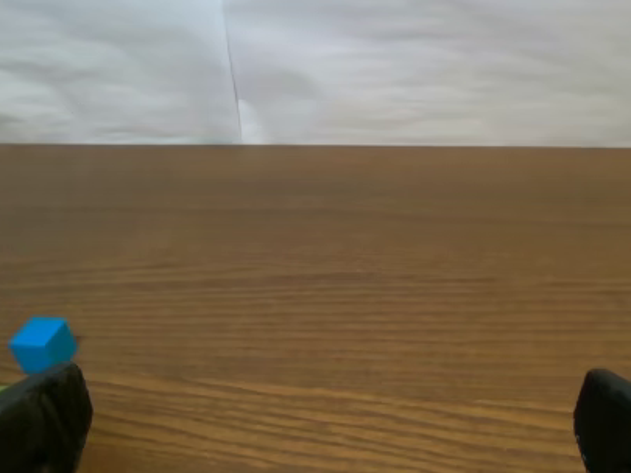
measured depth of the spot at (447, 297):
0.38 m
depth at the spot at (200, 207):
0.53 m
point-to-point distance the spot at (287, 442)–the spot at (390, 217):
0.26 m
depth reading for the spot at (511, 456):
0.27 m
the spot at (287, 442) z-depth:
0.29 m
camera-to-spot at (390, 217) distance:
0.49 m
